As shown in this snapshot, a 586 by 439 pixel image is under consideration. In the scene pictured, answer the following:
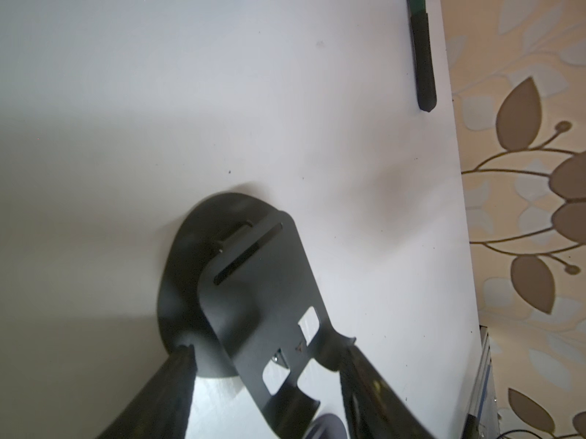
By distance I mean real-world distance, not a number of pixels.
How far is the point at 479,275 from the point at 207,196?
2.146 feet

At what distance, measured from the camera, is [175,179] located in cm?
10.0

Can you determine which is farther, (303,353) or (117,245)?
(303,353)

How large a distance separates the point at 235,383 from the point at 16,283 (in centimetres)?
9.7

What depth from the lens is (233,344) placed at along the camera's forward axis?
9.9cm

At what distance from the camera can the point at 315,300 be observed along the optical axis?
0.139 meters

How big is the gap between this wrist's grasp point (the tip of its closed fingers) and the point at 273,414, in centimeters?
3.8

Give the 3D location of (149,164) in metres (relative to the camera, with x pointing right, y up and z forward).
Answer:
(-0.057, 0.021, 0.092)

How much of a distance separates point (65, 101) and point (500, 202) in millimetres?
655

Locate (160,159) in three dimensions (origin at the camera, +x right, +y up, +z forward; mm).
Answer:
(-55, 23, 95)

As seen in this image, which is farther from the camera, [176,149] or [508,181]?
[508,181]

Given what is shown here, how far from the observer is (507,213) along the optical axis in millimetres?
521

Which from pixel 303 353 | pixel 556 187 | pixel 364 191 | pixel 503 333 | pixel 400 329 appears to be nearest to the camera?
pixel 303 353

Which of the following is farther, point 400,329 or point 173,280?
point 400,329

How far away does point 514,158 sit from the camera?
1.620 ft

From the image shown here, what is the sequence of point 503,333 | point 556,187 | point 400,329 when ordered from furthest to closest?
point 503,333 > point 556,187 > point 400,329

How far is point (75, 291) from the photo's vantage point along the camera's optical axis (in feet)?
0.249

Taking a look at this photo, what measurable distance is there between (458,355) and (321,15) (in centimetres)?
46.3

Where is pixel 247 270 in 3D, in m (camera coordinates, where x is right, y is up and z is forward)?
(-0.020, -0.021, 0.104)

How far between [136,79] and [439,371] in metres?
0.421

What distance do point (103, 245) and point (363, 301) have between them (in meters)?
0.185

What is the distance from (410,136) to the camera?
29.9 centimetres

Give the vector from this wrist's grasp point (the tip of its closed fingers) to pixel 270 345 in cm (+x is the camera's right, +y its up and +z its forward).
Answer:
(-0.1, -0.5, 1.9)

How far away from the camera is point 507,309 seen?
22.16 inches

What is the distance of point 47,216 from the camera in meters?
0.071

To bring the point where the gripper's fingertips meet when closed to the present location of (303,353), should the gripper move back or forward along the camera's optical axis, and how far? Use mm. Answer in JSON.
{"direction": "forward", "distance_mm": 36}

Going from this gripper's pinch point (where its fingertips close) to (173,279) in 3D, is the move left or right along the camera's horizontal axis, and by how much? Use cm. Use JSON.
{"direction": "left", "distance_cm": 4.1}
